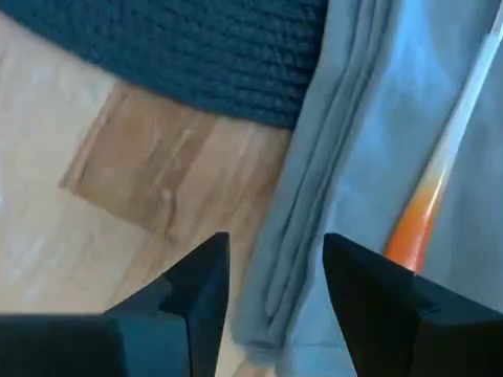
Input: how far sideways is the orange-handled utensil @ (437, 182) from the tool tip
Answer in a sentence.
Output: The sideways correction needed to align the end effector with the orange-handled utensil @ (437, 182) is 6.1 cm right.
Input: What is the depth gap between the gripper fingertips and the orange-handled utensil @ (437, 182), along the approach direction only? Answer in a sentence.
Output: The forward offset of the orange-handled utensil @ (437, 182) from the gripper's fingertips along the approach axis is 2.6 cm.
